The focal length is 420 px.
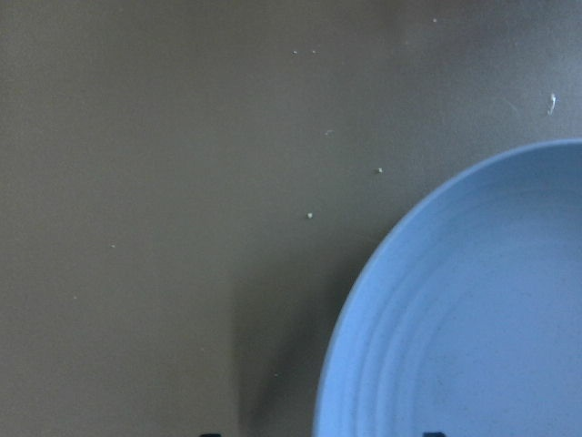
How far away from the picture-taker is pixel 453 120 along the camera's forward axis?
19.1 cm

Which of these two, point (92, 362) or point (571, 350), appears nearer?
point (92, 362)

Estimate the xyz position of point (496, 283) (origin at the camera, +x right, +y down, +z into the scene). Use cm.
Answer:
(8.8, 2.7, 18.1)

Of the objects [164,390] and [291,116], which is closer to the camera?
[164,390]

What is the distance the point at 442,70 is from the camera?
0.636 ft

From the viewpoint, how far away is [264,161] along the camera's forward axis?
0.18 meters

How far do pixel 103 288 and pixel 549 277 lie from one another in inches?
7.39

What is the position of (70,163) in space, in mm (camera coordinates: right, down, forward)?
(-88, -23, 168)

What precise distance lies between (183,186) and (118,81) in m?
0.05

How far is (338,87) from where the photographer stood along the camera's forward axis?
0.612 feet

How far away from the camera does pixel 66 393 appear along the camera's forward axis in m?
0.16

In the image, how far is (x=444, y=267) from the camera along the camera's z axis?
0.578ft

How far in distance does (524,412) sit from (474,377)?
2.6 centimetres

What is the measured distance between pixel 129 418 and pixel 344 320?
0.09m

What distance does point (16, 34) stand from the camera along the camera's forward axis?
172mm

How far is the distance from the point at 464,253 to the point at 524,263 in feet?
0.10

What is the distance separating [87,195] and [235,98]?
0.07 metres

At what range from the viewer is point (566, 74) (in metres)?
0.20

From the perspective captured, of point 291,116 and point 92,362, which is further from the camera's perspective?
point 291,116

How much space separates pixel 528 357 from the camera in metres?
0.18

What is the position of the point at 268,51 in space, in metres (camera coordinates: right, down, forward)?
(-0.010, -0.074, 0.185)
